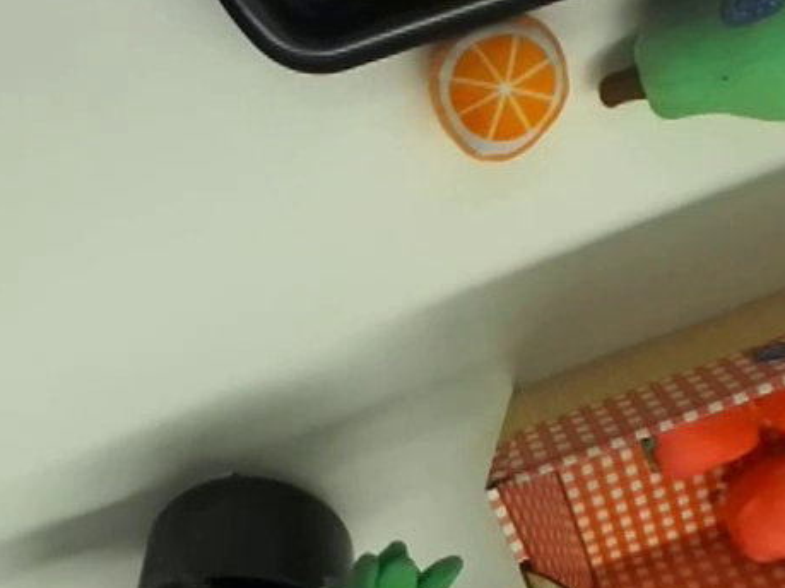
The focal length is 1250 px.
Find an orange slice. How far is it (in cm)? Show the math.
Location: (501, 65)
Endpoints: (437, 113), (567, 70)
Size in the image = √((567 - 437)² + (113 - 70)²) = 137 px
Real size ≈ 5.4 cm
Depth = focal length × real size / size in the image = 1250 × 5.4 / 137 = 49.3 cm
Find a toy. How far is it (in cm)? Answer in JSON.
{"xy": [744, 48], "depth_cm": 48.8}
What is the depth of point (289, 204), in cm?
56.8
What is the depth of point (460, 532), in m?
0.684
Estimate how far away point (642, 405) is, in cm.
55.1
